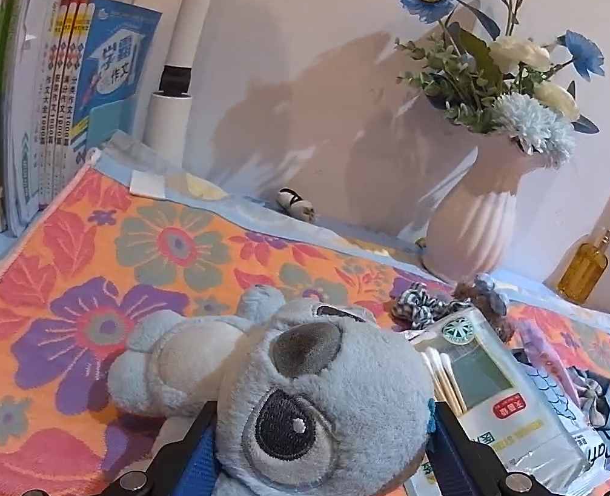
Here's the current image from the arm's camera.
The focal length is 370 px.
### distance camera the spot at (x=238, y=62)
389 millimetres

### From this vantage point, how far off is the spot at (x=505, y=291)?
396 millimetres

### Give me the depth of the spot at (x=198, y=373).
111 millimetres

### For the spot at (x=200, y=248) and the spot at (x=27, y=376), whose distance to the camera is larger?
the spot at (x=200, y=248)

